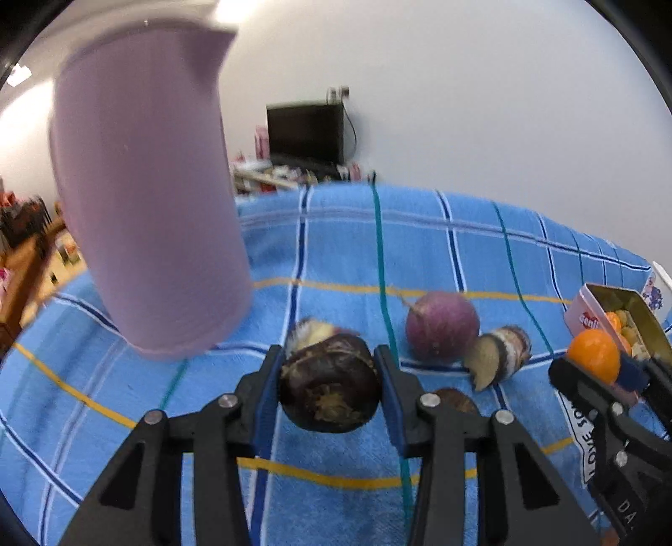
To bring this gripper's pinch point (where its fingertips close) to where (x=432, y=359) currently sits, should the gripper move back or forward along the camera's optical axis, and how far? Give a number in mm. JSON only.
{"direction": "forward", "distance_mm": 26}

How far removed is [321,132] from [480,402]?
5.745 ft

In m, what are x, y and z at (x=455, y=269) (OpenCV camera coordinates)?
(0.127, -0.018, 0.235)

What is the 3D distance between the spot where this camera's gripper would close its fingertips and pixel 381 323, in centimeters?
7.8

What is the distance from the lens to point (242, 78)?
1900 millimetres

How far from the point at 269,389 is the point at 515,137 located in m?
1.396

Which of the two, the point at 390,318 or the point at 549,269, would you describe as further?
the point at 549,269

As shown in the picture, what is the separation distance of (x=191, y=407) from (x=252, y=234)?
192mm

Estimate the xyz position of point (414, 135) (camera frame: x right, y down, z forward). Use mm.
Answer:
(485, -858, 1215)

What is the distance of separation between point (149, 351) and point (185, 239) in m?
0.100

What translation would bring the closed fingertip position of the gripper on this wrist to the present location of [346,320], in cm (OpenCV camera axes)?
(1.4, -0.9, 6.6)

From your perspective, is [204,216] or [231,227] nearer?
[204,216]

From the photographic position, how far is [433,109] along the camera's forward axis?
104.9 centimetres

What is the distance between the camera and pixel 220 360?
6.68 inches

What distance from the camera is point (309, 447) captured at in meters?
0.123

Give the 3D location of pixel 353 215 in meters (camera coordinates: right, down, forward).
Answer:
(0.025, -0.074, 0.256)

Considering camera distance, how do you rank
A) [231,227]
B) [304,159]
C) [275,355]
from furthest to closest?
[304,159] → [231,227] → [275,355]

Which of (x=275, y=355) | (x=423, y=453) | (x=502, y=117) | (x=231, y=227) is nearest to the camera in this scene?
(x=423, y=453)

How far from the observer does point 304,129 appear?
1564mm

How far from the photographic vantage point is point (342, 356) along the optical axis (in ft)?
0.313

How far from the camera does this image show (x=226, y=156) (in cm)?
15.5

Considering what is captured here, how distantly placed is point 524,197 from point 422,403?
1.363m

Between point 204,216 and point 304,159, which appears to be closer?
point 204,216

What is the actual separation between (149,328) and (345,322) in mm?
149

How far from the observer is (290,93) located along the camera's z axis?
64.21 inches

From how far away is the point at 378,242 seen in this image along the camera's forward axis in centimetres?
24.6

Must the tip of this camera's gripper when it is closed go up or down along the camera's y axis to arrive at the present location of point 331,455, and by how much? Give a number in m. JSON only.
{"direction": "down", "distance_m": 0.058}
